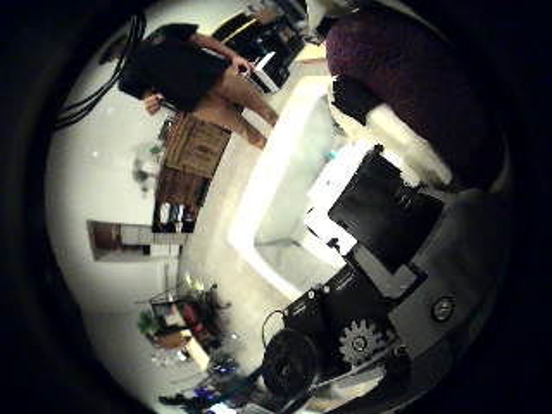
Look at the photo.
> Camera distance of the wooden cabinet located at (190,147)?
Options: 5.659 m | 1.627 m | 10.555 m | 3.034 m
1.627 m
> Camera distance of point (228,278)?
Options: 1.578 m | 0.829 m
1.578 m
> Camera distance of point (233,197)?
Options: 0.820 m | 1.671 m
1.671 m
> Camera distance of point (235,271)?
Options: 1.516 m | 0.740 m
1.516 m
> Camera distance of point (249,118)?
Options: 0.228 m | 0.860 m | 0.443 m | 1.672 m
1.672 m
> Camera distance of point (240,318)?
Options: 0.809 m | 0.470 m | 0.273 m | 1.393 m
1.393 m
